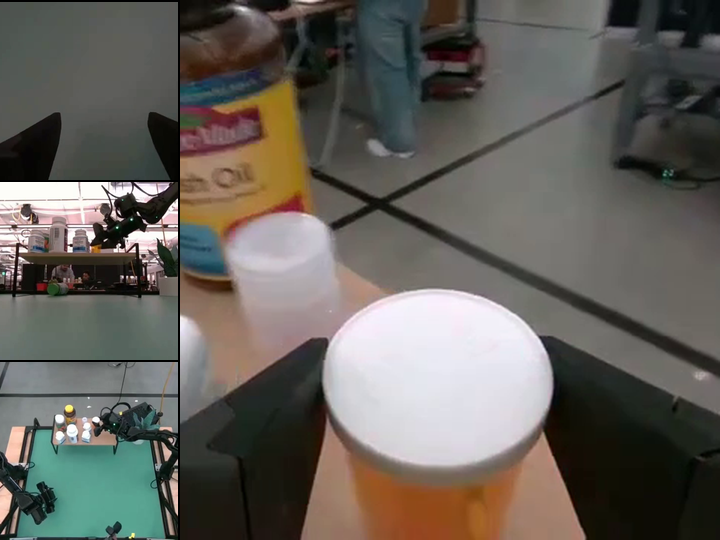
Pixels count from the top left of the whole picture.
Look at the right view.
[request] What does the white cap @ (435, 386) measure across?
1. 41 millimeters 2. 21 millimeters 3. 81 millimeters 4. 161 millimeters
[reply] 1
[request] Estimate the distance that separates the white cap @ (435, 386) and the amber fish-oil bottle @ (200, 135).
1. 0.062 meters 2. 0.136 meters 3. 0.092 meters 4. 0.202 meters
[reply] 2
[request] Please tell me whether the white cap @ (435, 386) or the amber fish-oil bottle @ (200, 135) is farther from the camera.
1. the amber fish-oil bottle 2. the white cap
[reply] 1
